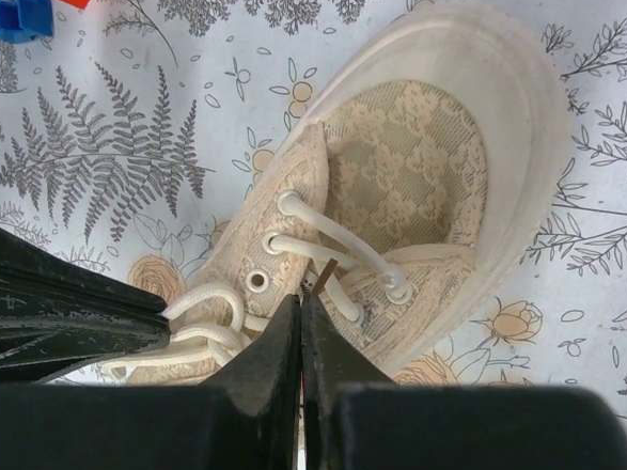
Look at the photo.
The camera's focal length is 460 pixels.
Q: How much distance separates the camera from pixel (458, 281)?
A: 156 millimetres
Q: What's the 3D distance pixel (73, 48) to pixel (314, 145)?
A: 183 millimetres
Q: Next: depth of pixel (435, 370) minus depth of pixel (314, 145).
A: 44 millimetres
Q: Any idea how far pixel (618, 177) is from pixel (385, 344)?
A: 109 millimetres
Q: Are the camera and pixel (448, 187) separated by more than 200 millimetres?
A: No
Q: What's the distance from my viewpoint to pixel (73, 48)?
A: 260 millimetres
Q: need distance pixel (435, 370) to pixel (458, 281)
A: 69 millimetres
